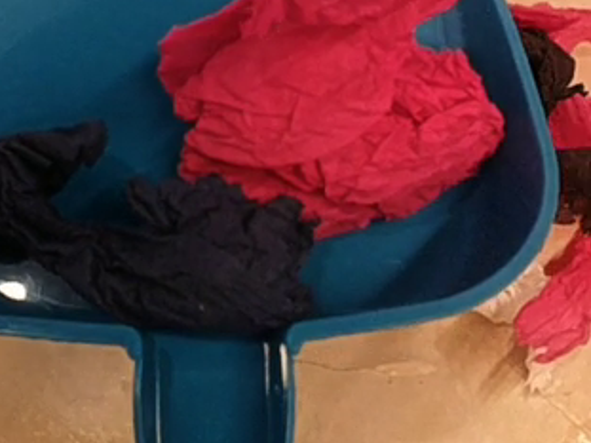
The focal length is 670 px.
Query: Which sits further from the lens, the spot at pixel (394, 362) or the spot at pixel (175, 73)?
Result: That would be the spot at pixel (394, 362).
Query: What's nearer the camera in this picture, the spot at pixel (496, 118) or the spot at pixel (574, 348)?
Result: Closer: the spot at pixel (496, 118)
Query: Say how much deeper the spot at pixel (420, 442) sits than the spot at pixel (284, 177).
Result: My estimate is 10.4 cm.
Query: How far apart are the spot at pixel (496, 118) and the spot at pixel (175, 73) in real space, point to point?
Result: Straight line: 5.5 cm.
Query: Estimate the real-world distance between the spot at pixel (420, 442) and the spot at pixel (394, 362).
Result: 2.8 cm or so.
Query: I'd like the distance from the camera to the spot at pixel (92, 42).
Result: Approximately 12.7 cm.
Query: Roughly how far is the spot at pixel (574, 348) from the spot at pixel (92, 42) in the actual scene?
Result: The distance is about 18.6 cm.
